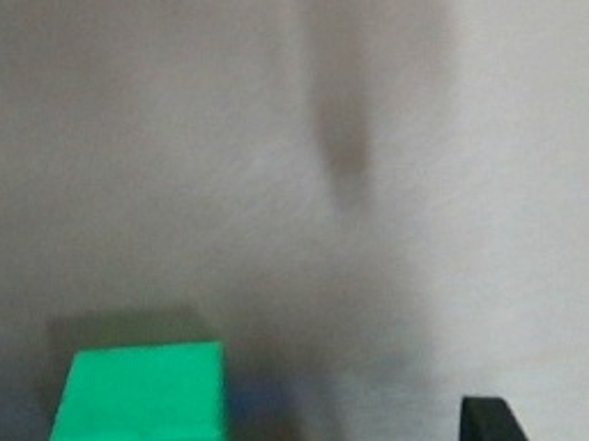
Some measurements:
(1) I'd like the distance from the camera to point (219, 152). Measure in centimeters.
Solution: 18.8cm
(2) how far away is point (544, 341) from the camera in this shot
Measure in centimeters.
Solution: 22.1cm
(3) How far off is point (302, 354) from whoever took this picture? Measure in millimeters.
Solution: 215mm
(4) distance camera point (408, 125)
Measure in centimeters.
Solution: 19.1cm
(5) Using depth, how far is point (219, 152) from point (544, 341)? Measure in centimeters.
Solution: 9.3cm
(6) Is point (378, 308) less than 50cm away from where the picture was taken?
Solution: yes
